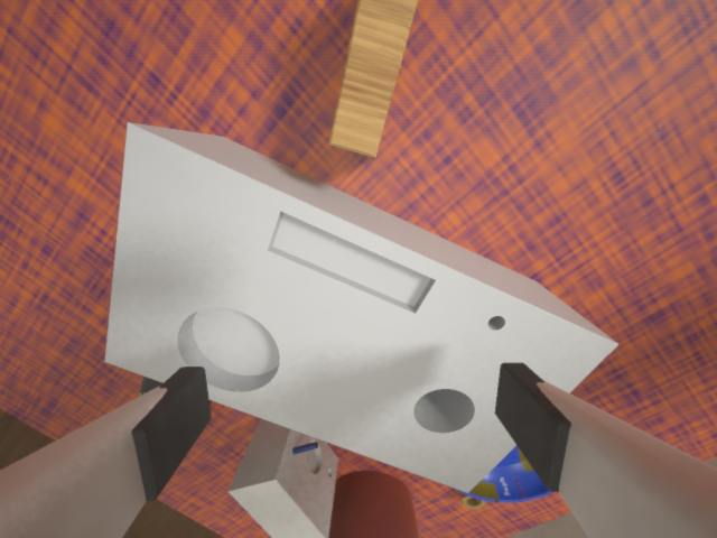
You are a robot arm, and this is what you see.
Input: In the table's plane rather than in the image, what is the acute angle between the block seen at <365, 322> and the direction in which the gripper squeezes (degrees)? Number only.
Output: 24
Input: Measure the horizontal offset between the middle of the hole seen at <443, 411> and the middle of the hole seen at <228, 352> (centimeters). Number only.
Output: 10
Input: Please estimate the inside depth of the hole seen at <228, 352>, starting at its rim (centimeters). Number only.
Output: 1
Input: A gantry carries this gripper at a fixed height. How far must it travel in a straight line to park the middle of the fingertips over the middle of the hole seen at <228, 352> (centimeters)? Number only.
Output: 6
